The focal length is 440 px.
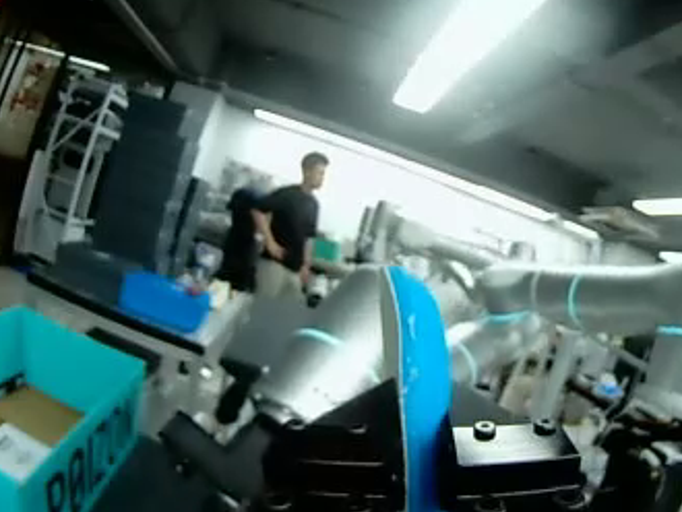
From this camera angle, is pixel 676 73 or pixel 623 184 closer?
pixel 676 73

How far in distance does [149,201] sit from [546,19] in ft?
8.984

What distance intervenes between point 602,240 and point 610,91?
2.775 m

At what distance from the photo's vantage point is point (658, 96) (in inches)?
97.96

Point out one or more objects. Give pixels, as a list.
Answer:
- shoebox (5, 453)
- insole (412, 382)

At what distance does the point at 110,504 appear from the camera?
490mm

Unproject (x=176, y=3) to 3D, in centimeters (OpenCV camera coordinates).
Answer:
(-183.0, -254.1, 377.0)

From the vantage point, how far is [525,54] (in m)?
2.913

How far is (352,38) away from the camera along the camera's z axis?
3.806 m

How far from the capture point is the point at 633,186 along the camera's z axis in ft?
14.092

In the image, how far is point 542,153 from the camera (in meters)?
4.849

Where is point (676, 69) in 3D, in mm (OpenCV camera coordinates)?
(2478, -1414, 2347)

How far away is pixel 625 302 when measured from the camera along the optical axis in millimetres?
442

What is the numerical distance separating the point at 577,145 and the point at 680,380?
4466mm

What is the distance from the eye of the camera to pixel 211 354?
143.4cm

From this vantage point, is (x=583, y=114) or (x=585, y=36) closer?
(x=585, y=36)

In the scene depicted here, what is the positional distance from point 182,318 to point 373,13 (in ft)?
9.754
